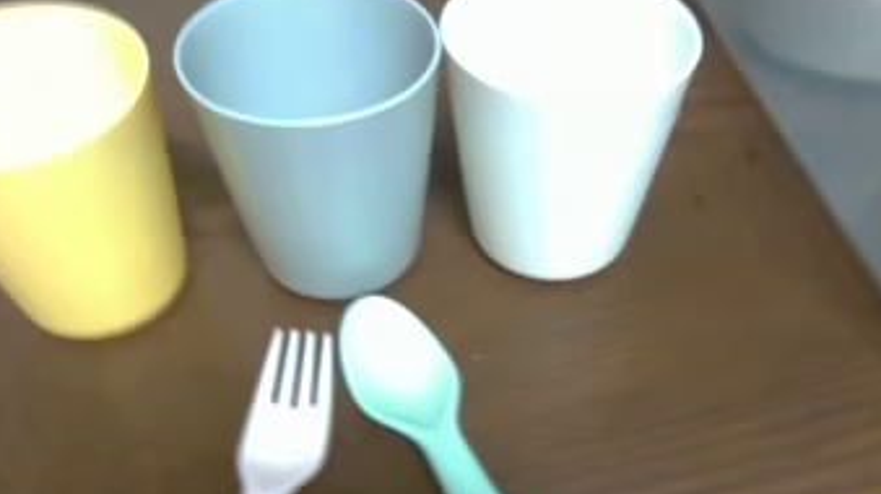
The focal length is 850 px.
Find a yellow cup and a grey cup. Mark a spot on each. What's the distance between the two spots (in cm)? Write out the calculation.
Yellow cup: pixel (9, 107), depth ≈ 26.4 cm
Grey cup: pixel (307, 50), depth ≈ 28.0 cm
Gap in the image plane ≈ 9.4 cm
Depth gap = 28.0 - 26.4 = 1.6 cm
Straight-line distance = √(gap in the image plane² + depth gap²) = √(9.4² + 1.6²) = 9.5 cm
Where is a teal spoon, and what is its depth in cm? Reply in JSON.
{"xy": [396, 360], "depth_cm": 27.0}
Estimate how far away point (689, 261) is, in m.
0.308
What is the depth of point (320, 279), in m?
0.284
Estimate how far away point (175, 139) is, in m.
0.348
